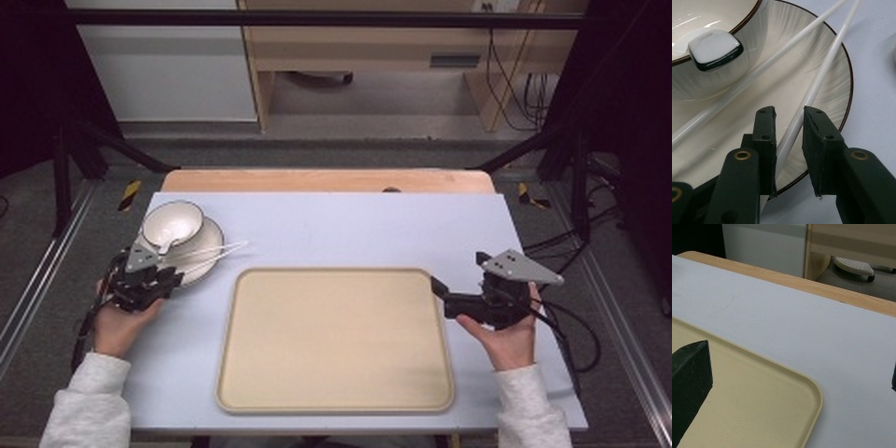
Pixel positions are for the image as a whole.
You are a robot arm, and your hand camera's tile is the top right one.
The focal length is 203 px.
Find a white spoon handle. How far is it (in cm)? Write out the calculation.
Position in the image: (713, 49)
Opposite edges: (693, 59), (735, 38)
Span in pixels = √((735 - 693)² + (59 - 38)²) = 47 px
Real span ≈ 1.7 cm
Distance from the camera = focal length · real span / span in pixels = 203 · 1.7 / 47 = 7.3 cm
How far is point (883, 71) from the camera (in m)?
0.16
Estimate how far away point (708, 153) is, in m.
0.14
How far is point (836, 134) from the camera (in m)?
0.08
